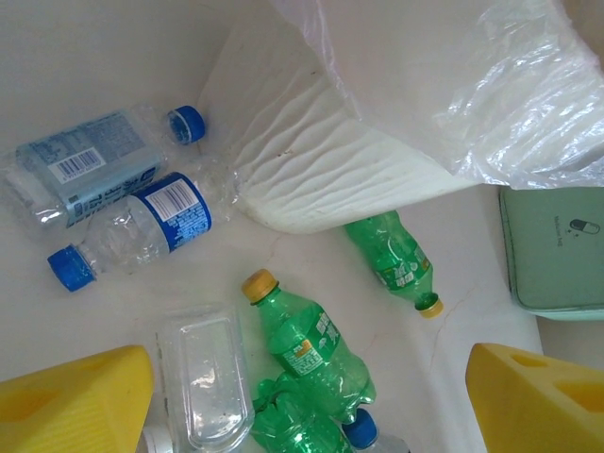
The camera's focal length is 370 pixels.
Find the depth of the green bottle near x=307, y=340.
12.5 inches

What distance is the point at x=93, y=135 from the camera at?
10.4 inches

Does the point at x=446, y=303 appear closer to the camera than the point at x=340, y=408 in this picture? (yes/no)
No

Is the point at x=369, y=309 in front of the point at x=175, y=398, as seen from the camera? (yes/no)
No

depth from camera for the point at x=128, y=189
11.3 inches

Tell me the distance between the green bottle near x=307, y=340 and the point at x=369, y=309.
5.9 inches

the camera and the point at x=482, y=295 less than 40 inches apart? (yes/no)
Yes

